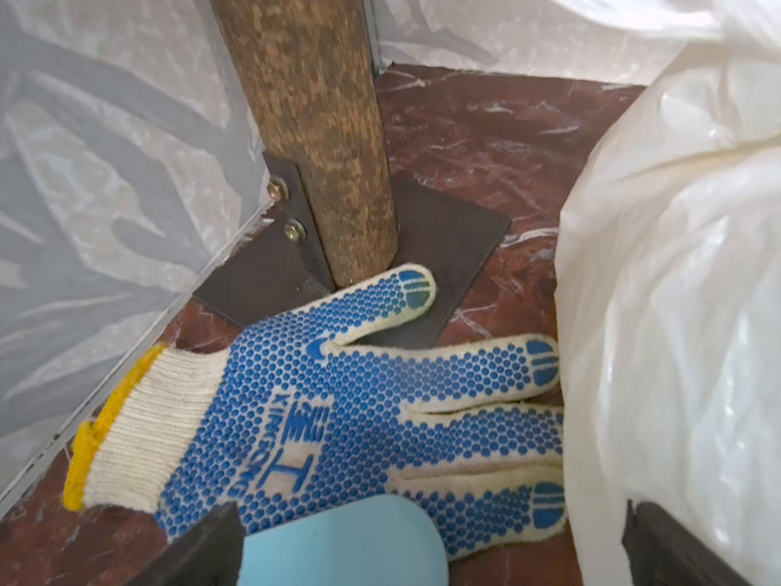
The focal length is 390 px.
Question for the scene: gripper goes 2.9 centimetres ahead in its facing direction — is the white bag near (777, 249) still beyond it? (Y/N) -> N.
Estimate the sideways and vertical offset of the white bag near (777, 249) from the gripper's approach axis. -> The alignment correction needed for the white bag near (777, 249) in the gripper's frame is 7.0 centimetres right and 6.1 centimetres up.
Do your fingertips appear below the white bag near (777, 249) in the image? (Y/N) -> Y.
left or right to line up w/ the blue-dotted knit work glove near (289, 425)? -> Easy: left.
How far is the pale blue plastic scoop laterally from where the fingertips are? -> Close to 3.1 centimetres left.
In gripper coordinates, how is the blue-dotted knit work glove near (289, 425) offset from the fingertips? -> The gripper should go 6.6 centimetres left, 4.1 centimetres down and 7.5 centimetres forward.
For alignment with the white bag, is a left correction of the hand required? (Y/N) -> N.
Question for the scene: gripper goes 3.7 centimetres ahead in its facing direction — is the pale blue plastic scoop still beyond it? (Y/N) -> N.
